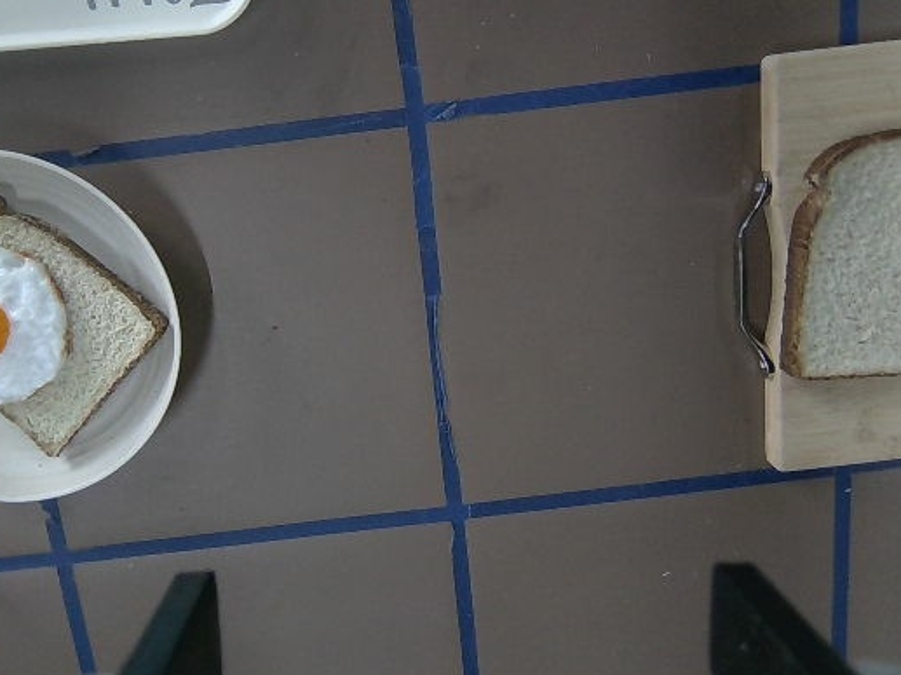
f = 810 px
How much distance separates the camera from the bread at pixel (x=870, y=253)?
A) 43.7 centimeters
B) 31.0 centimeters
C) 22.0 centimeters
A
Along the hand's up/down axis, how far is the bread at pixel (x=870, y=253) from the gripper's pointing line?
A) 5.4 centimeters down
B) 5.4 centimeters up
B
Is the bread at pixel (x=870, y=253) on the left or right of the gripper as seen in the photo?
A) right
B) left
A
